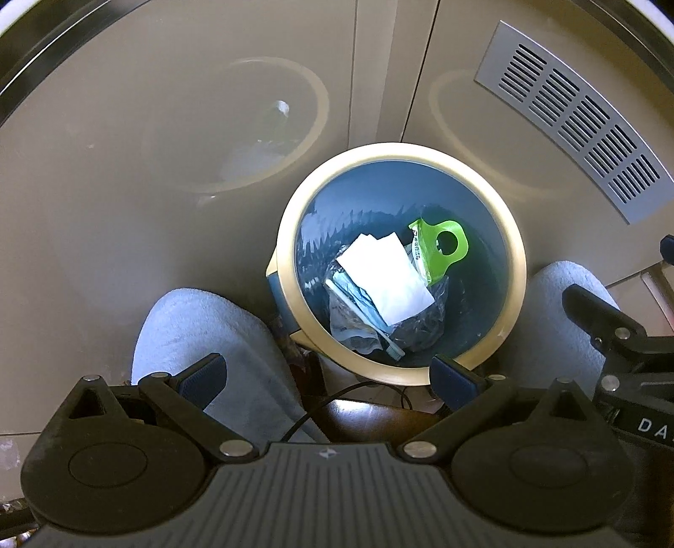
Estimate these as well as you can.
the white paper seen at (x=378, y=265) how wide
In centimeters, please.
roughly 8.5 cm
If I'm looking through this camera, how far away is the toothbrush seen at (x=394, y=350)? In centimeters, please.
roughly 49.9 cm
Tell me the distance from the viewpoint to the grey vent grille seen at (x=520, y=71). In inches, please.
roughly 8.3 in
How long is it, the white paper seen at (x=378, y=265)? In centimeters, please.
roughly 16.1 cm
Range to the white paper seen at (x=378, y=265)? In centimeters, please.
roughly 50.9 cm
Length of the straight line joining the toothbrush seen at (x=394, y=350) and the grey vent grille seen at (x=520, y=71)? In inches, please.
roughly 17.0 in
